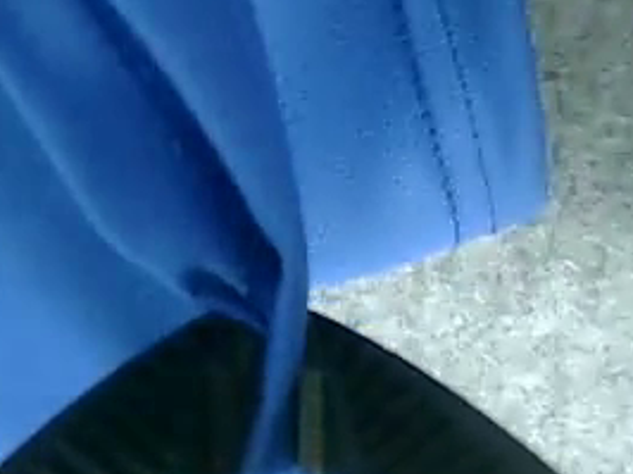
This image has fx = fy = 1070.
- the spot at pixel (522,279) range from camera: 182 mm
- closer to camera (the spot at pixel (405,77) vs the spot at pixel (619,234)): the spot at pixel (405,77)
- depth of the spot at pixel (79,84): 130 mm
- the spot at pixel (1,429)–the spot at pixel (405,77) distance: 74 mm
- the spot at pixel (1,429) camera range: 151 mm
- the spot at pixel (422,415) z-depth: 112 mm
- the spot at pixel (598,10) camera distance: 165 mm
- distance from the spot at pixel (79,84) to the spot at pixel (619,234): 96 mm
